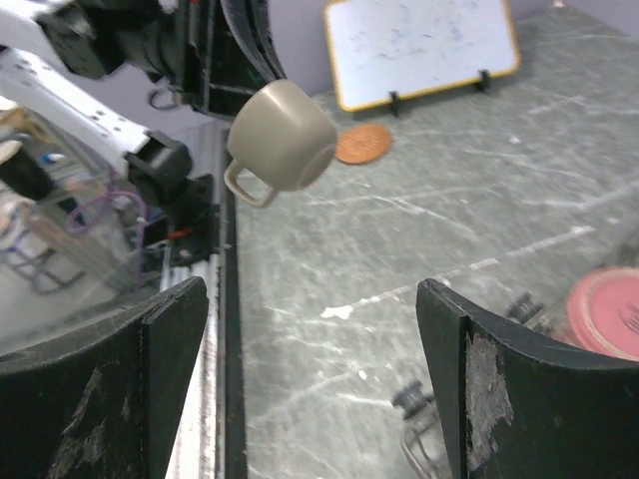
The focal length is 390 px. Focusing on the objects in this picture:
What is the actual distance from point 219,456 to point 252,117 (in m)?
0.349

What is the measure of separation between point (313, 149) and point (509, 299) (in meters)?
0.292

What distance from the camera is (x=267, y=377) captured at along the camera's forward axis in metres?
0.440

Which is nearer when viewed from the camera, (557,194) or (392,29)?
(557,194)

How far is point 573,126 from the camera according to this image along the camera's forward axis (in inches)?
21.60

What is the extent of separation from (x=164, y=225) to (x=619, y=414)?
0.673 metres

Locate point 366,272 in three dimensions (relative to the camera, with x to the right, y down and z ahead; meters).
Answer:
(0.050, 0.045, 0.492)

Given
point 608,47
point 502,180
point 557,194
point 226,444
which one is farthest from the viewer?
point 608,47

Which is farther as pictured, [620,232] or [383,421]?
[620,232]

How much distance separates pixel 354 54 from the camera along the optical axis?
0.689 meters

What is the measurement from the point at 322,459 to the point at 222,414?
5.11 inches

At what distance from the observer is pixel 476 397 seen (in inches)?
3.71

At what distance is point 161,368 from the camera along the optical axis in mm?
108

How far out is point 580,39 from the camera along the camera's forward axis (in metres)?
0.672

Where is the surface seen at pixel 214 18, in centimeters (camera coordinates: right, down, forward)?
(-8.3, -16.0, 28.5)

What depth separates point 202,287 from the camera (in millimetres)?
144

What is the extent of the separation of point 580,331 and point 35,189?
1.018m

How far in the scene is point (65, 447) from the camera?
70 millimetres

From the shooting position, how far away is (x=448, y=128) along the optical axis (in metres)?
0.622

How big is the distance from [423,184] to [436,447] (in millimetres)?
340

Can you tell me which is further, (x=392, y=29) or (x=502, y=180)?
(x=392, y=29)

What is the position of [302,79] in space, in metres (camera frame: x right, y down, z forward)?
(-0.052, -0.325, 0.809)

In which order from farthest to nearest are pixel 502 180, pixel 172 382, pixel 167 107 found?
pixel 167 107 → pixel 502 180 → pixel 172 382
